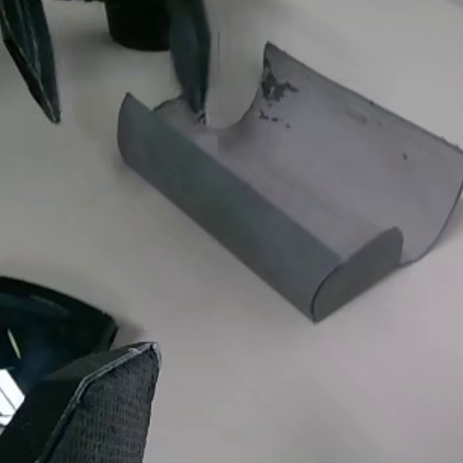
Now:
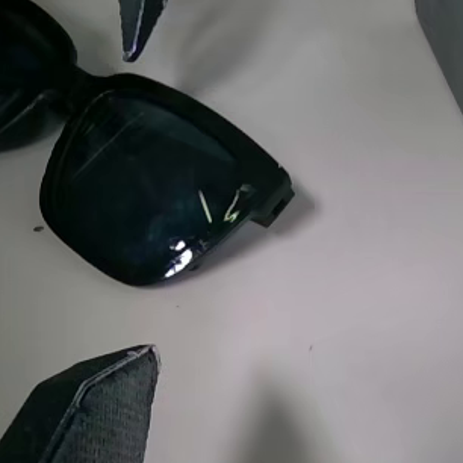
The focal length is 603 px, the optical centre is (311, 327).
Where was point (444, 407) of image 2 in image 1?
out of view
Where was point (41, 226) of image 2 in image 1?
out of view
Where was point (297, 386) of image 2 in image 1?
out of view
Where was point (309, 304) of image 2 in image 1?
hidden
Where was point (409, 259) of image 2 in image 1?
hidden
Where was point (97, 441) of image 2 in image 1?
on the gripper
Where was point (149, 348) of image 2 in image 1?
on the gripper
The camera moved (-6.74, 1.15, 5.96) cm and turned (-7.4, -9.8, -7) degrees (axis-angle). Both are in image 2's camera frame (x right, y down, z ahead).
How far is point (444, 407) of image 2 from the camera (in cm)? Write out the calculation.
Match in image 1: out of view, so can't triangulate
Estimated depth ~ 14.0 cm
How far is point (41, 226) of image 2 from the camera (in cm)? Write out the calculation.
Match in image 1: out of view, so can't triangulate
Estimated depth ~ 17.2 cm
